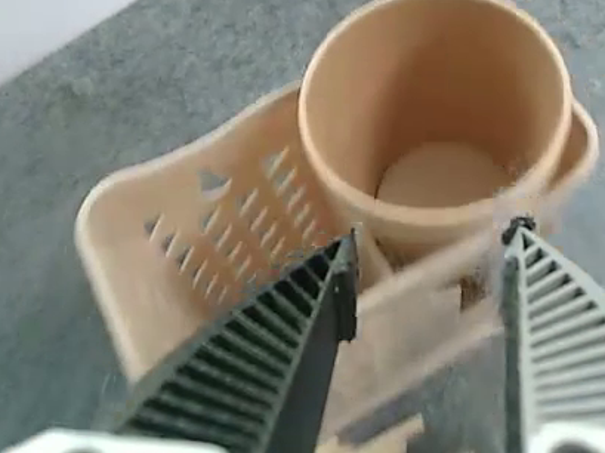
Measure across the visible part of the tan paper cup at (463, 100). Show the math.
Physical size: about 7.4 cm
Edges: (311, 163), (562, 61)
Size in the image = sqrt((562 - 311)^2 + (163 - 61)^2) = 271 px
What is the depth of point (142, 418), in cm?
8.5
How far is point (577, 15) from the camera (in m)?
0.416
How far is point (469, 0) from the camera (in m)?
0.194
